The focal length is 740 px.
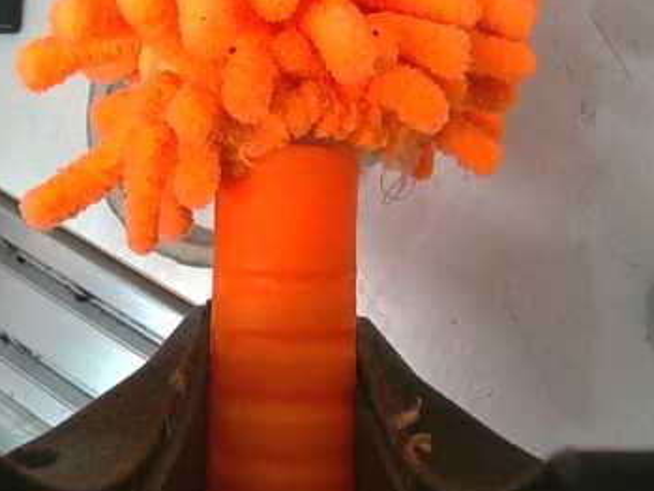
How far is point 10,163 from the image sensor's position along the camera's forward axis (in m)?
0.258

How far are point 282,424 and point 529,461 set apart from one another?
0.142 ft

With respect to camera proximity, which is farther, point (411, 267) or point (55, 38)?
point (411, 267)

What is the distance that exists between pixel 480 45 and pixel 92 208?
0.539 feet

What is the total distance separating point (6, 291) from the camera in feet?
0.852

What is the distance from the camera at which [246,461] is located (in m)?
0.111

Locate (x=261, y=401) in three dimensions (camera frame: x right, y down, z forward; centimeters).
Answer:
(-1.0, 2.4, 11.3)

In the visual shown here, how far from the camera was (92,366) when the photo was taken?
24.9cm

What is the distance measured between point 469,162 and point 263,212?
1.55 inches

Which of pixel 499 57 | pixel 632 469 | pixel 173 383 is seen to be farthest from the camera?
pixel 499 57

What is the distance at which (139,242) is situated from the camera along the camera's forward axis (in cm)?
11.8

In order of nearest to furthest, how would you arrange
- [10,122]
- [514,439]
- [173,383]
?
[173,383]
[514,439]
[10,122]

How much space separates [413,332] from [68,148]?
13.2cm

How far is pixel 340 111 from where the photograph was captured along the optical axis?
0.376ft

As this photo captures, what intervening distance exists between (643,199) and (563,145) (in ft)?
0.082

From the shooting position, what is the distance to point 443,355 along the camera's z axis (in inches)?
8.41

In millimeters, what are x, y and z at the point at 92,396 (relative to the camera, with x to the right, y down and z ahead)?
(-80, 52, 250)

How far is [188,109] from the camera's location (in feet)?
0.351

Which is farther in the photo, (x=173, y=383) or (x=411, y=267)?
(x=411, y=267)

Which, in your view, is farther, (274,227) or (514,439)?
(514,439)

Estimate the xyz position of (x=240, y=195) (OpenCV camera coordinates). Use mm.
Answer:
(-14, -8, 119)

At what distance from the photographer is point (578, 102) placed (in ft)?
0.662
